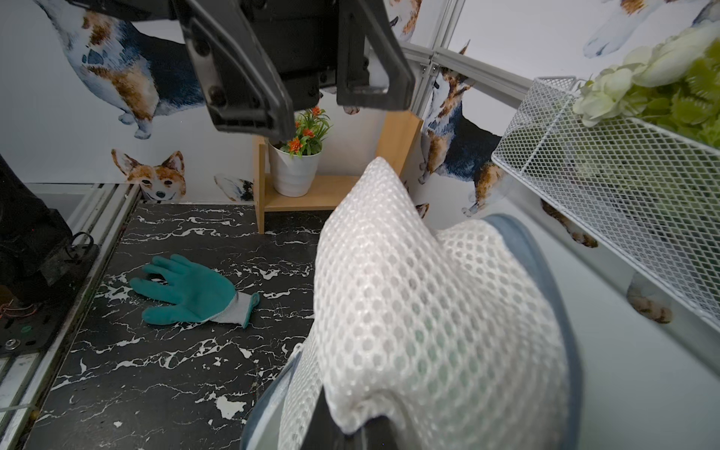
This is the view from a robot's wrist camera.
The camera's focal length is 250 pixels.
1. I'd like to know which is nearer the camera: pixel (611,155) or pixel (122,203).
pixel (611,155)
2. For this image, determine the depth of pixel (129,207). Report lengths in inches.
24.0 inches
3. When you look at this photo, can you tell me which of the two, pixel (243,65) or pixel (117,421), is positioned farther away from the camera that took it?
pixel (117,421)
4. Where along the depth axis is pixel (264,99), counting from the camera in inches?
4.6 inches
